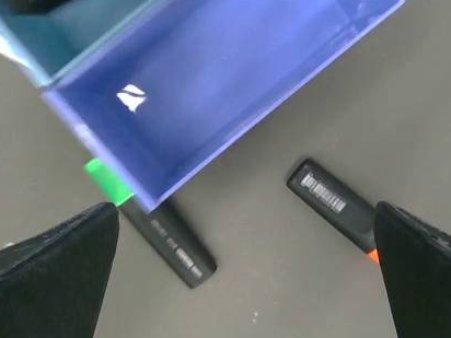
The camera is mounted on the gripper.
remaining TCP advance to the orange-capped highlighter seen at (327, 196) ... 3.1 inches
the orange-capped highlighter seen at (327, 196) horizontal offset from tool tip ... 2.0 inches right
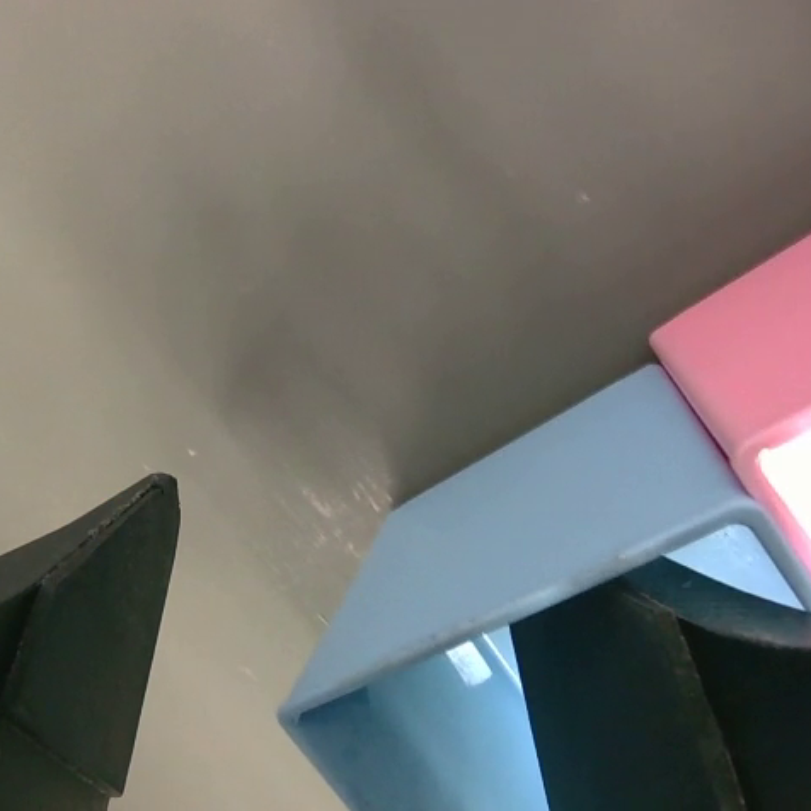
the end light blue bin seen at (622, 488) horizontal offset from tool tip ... 1.8 inches right
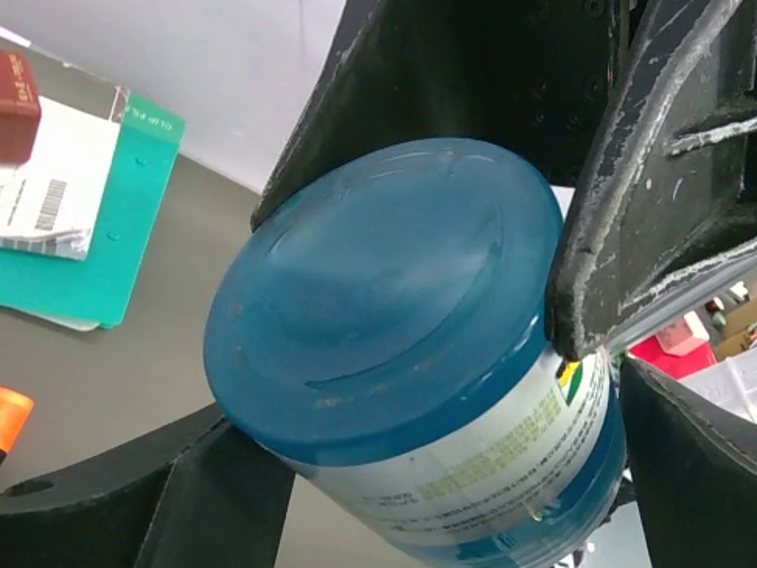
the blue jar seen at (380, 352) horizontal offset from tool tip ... 0.4 inches left
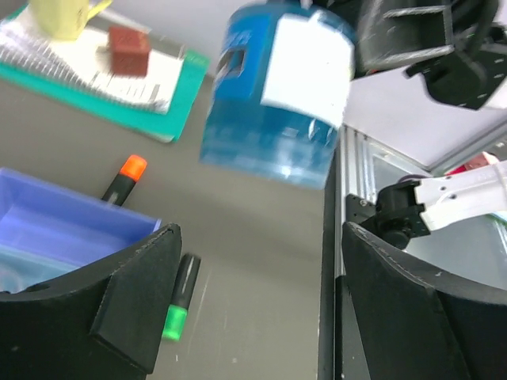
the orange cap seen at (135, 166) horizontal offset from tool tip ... 7.0 inches left
